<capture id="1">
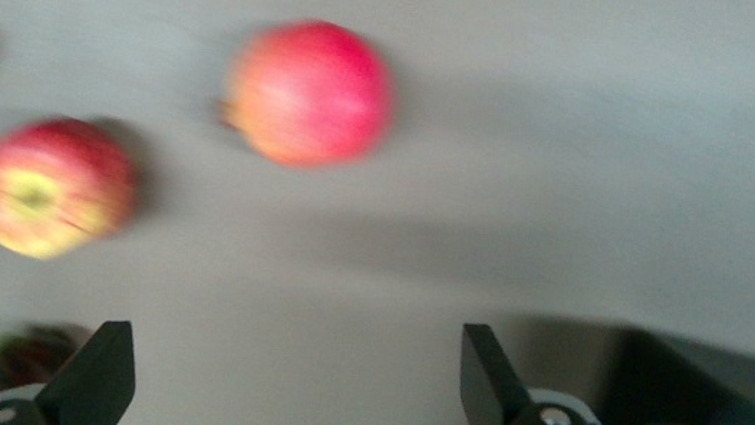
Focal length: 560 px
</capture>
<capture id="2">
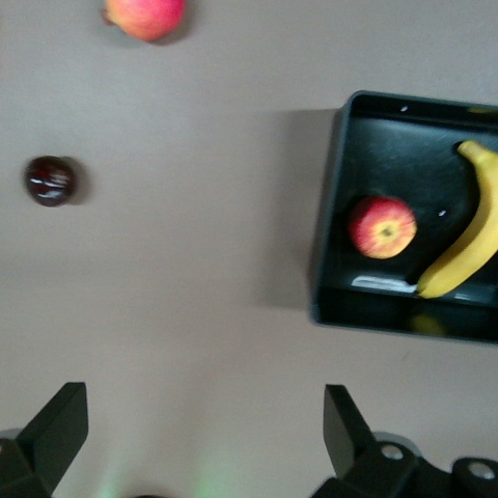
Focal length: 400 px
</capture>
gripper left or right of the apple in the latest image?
left
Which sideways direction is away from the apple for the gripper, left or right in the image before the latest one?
right
